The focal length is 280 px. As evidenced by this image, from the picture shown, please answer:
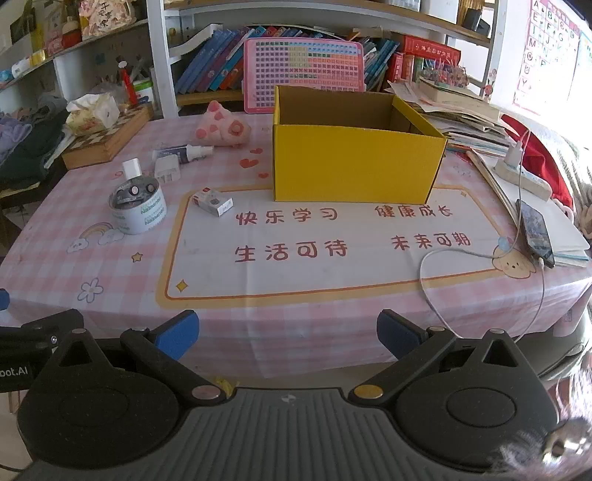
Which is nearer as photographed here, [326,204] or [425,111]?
[326,204]

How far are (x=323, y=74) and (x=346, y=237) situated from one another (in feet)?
1.675

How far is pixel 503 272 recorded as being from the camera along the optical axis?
308 mm

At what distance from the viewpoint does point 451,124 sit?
52.1cm

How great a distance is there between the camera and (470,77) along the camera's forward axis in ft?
2.020

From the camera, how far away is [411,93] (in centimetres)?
57.9

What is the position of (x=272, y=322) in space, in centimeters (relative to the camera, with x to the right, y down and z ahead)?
(-1.4, 7.5, 26.8)

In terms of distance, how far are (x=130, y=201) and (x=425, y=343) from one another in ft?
1.209

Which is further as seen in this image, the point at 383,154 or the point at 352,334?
the point at 383,154

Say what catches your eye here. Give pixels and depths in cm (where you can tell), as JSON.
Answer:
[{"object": "small red-and-white box", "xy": [212, 202], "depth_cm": 37.2}, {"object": "phone", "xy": [537, 229]}, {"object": "white cable", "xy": [420, 266]}, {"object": "yellow box", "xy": [355, 167], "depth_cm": 35.0}]

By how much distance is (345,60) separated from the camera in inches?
23.50

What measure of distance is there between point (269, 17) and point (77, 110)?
63.7 cm

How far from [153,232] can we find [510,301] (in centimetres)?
50.0

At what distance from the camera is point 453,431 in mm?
38

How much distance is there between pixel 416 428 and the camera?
0.137 feet

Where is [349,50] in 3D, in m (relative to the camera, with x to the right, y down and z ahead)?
(0.168, -0.521, 0.585)

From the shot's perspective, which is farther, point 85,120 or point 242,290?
point 85,120

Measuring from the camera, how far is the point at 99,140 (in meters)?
0.479
